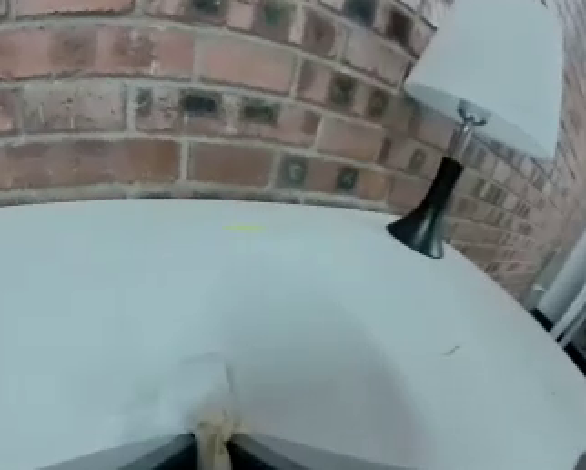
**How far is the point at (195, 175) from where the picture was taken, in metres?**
approx. 0.331 metres

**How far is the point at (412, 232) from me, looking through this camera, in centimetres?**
approx. 42.5 centimetres

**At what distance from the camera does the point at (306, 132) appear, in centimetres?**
approx. 38.5 centimetres

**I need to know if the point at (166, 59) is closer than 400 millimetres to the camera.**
yes

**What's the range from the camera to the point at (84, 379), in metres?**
approx. 0.097 metres

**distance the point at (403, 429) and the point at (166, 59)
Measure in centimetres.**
approx. 37.2 centimetres

